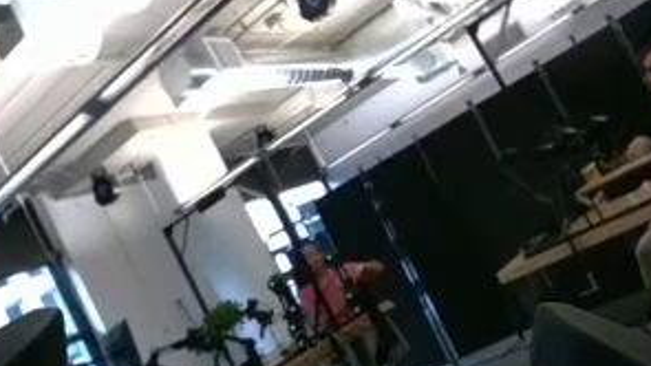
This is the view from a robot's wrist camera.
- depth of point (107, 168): 4.6 metres
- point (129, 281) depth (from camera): 4.4 metres
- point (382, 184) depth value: 3.9 metres
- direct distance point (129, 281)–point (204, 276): 0.5 metres
